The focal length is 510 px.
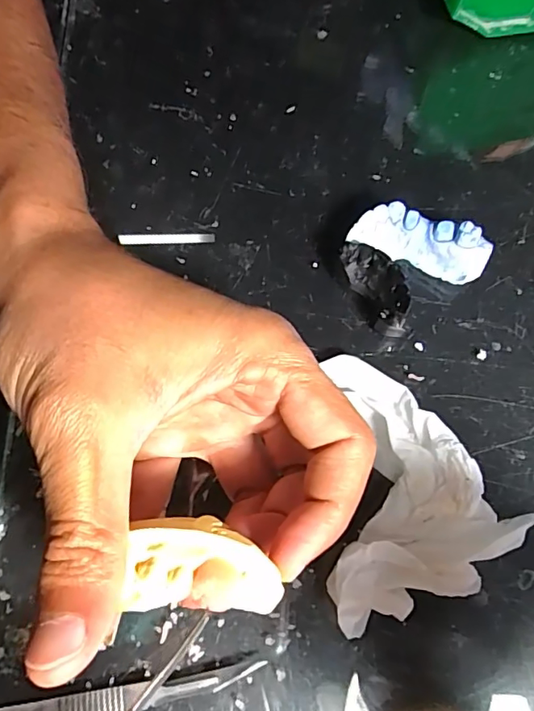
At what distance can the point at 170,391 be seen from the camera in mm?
147

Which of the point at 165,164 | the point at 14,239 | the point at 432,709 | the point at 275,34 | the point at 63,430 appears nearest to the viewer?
the point at 63,430

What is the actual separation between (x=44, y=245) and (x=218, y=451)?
9.1cm

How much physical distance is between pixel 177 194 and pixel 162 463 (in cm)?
14.1

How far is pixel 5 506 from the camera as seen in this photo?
205mm

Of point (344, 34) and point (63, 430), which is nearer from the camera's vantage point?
point (63, 430)

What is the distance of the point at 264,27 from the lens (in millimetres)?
296

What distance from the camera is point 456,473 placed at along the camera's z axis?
191 mm

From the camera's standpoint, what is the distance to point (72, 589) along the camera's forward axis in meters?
0.118

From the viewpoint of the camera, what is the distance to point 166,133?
26.9 centimetres

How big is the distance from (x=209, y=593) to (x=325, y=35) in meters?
0.302

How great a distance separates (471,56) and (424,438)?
8.95 inches

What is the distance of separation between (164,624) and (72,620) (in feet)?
0.283

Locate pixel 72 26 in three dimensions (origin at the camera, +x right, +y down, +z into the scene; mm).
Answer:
(-113, -191, 296)

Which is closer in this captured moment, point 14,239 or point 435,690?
point 14,239

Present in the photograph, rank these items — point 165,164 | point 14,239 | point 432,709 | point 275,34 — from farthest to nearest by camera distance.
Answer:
point 275,34, point 165,164, point 432,709, point 14,239

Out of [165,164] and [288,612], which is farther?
[165,164]

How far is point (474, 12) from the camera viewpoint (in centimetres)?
27.8

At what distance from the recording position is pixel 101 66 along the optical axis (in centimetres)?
28.0

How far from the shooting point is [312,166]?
0.260 meters

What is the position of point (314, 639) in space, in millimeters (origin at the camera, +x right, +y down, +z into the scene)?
(18, 105, 190)

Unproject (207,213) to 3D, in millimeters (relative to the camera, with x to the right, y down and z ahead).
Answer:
(-29, -70, 252)
